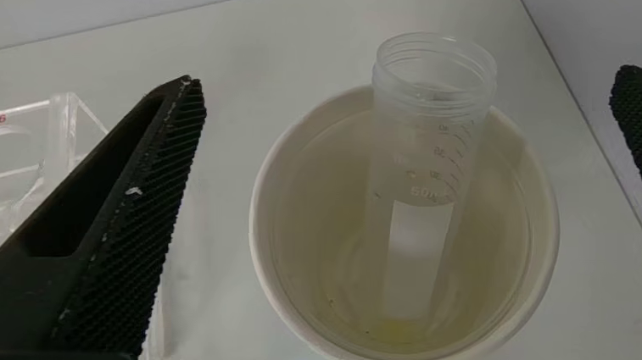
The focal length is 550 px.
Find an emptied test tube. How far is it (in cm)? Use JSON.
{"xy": [412, 242], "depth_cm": 14.8}
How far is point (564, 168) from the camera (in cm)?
24.2
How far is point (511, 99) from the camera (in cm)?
26.2
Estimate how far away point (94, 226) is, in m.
0.081
